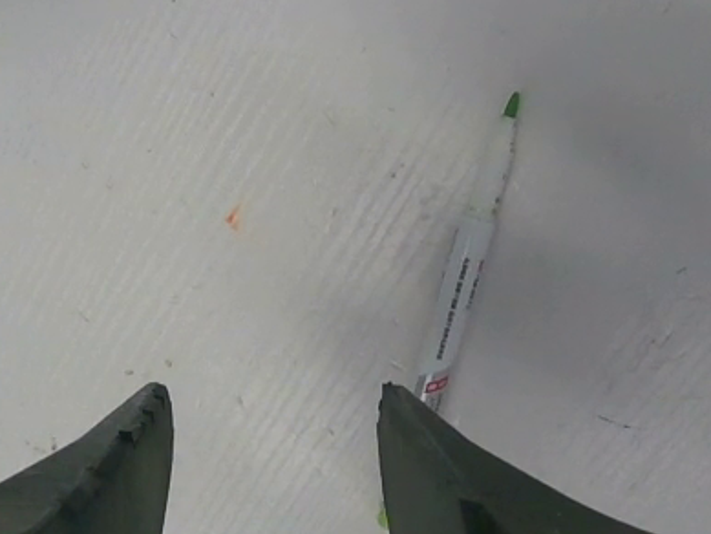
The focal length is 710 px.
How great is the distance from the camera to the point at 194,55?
9.13 inches

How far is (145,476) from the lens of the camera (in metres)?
0.11

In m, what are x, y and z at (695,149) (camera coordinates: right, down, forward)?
(0.089, -0.031, 0.200)

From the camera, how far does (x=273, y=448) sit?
0.775 ft

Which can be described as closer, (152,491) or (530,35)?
(152,491)

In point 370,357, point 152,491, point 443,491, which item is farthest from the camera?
point 370,357

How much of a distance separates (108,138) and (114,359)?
0.08 metres

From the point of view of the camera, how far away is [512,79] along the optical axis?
0.686ft

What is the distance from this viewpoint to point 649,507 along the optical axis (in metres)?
0.21

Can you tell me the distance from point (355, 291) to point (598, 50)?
0.10 metres

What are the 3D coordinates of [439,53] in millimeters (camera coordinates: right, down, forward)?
(24, -61, 213)

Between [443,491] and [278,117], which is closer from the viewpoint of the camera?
[443,491]

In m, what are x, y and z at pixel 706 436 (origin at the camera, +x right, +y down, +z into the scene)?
(0.097, 0.047, 0.204)

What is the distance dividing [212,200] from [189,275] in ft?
0.09

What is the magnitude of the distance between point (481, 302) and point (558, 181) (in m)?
0.04

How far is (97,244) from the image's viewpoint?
247 mm

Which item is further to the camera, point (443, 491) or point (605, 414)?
point (605, 414)

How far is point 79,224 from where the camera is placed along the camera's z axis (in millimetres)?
247

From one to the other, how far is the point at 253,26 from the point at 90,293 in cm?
10.8

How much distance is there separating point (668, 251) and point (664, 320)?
0.063 ft

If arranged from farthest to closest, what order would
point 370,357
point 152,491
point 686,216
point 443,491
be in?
point 370,357
point 686,216
point 152,491
point 443,491

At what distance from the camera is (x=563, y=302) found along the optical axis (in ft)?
0.69

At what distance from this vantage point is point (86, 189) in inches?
9.67
